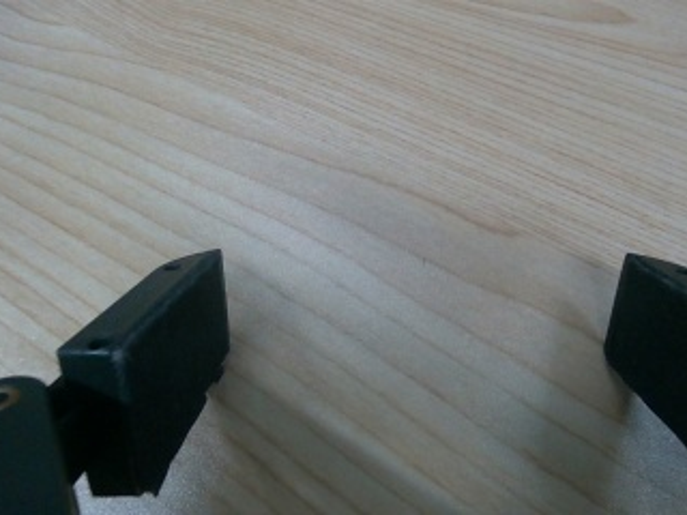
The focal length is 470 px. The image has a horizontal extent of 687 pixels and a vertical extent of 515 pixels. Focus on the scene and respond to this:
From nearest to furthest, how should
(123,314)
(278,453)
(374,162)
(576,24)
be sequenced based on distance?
1. (123,314)
2. (278,453)
3. (374,162)
4. (576,24)

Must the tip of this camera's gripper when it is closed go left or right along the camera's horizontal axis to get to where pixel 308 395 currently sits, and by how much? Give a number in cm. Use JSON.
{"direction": "left", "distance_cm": 2.2}

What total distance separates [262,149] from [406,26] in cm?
6.3

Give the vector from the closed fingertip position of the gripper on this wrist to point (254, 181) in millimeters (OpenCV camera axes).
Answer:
(-38, -28, 9)

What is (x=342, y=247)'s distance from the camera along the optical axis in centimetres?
11.0

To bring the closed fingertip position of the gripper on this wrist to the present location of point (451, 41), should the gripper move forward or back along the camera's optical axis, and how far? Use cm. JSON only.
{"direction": "forward", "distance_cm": 3.0}

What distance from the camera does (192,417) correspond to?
0.076 meters

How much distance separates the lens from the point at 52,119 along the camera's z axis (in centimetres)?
13.5

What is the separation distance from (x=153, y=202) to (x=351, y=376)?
2.62 inches

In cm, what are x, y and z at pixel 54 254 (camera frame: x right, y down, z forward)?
(-6.9, -0.1, 11.4)

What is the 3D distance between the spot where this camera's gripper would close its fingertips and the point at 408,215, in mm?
19

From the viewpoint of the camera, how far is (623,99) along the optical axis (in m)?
0.127

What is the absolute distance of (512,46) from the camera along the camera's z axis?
0.456ft

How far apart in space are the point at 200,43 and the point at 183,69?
0.038 feet

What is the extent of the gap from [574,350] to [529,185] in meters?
0.043

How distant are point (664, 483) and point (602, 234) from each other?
5.4 cm

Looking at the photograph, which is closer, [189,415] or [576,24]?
[189,415]

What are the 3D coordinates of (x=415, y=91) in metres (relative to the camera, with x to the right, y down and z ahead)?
(0.021, -0.048, 0.132)

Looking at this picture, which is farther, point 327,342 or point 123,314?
point 327,342

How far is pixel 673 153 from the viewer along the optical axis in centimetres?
11.8

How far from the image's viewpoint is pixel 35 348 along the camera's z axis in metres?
0.104

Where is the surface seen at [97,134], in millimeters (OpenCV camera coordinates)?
(-67, -34, 131)

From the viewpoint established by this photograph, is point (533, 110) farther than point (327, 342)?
Yes

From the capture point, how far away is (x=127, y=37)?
5.86 inches

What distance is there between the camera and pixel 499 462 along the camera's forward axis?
87 mm

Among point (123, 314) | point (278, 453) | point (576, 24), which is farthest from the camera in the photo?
point (576, 24)
